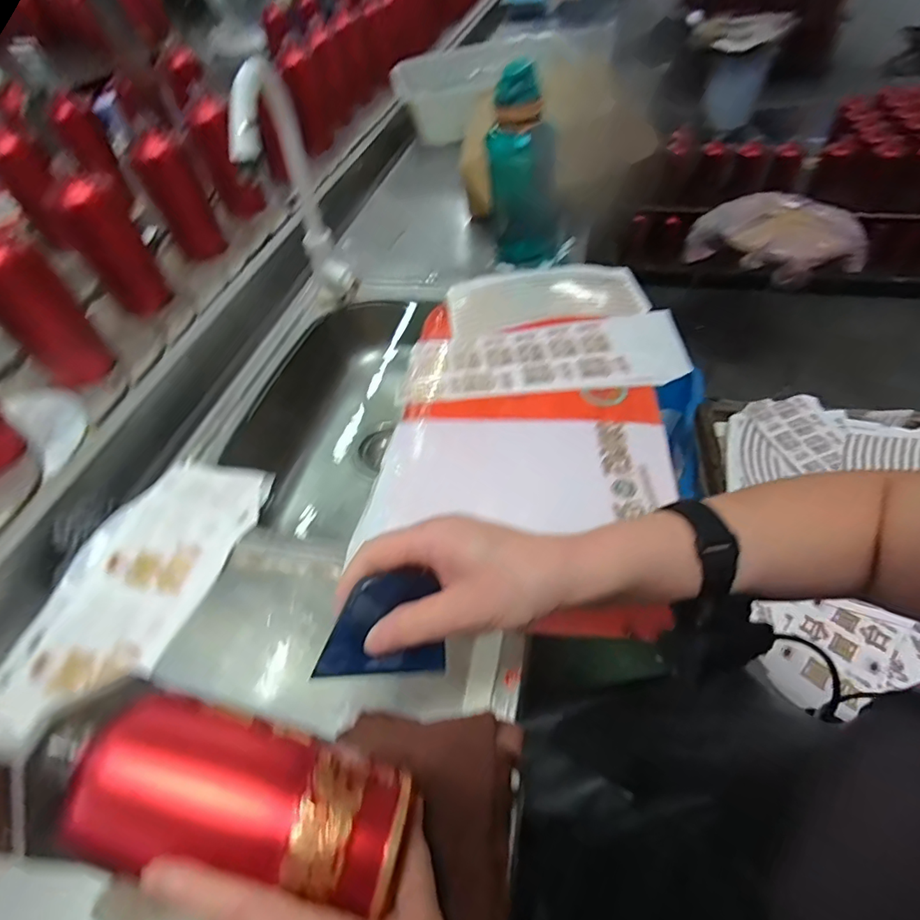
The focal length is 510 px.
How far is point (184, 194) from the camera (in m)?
0.731
